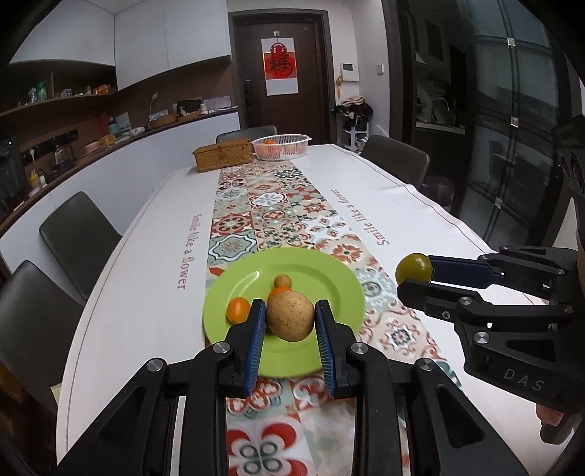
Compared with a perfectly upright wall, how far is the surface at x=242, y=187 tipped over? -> approximately 90 degrees
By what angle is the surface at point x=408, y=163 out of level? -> approximately 65 degrees
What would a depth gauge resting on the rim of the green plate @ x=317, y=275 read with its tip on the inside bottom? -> approximately 1.6 cm
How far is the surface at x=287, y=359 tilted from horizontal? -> approximately 19 degrees
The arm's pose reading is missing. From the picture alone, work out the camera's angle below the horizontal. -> approximately 35 degrees
